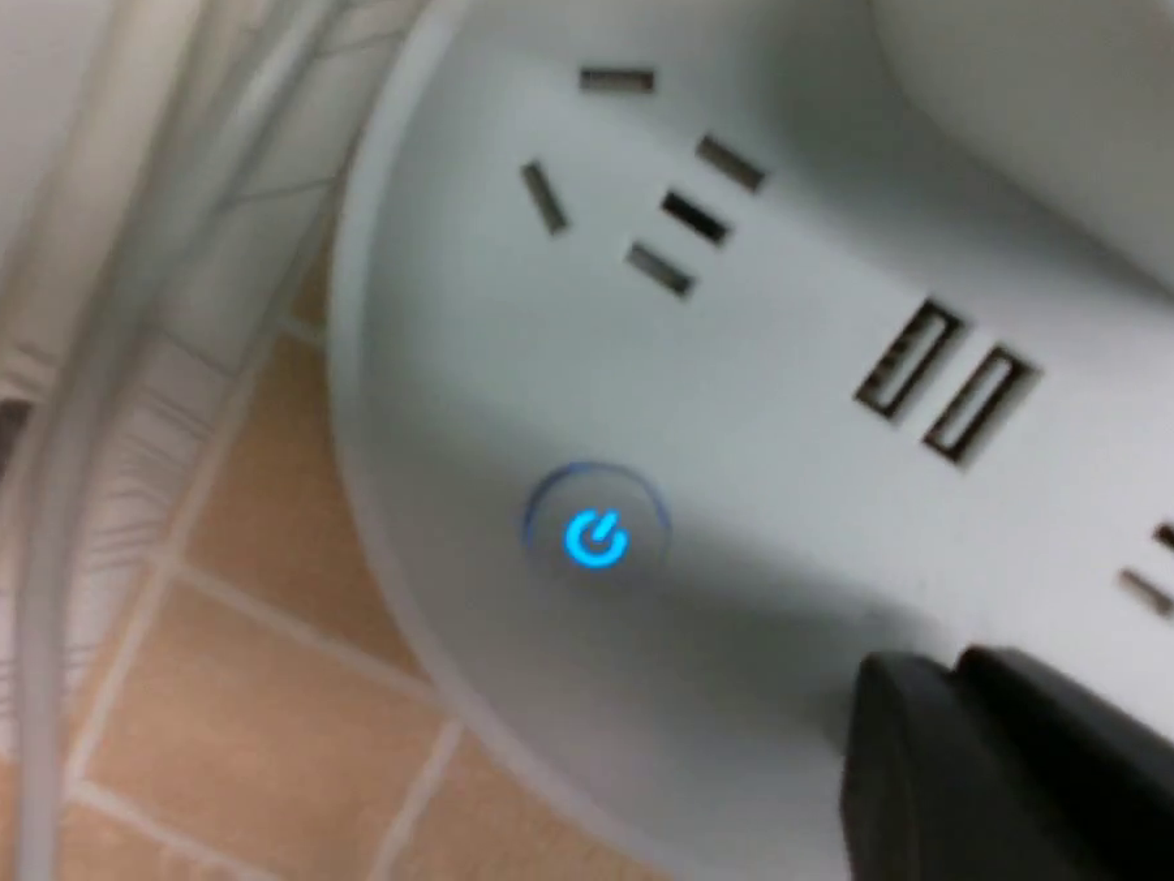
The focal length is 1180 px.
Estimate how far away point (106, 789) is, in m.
0.178
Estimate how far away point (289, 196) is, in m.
0.154
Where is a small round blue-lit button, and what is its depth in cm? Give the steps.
Location: (598, 527)
Opposite edges: (526, 515), (669, 524)
Size in pixels = √((669 - 526)² + (524 - 515)²) = 143 px
Physical size ≈ 1.6 cm
Depth = focal length × physical size / size in pixels = 1180 × 1.6 / 143 = 13.2 cm
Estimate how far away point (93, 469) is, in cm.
16.3
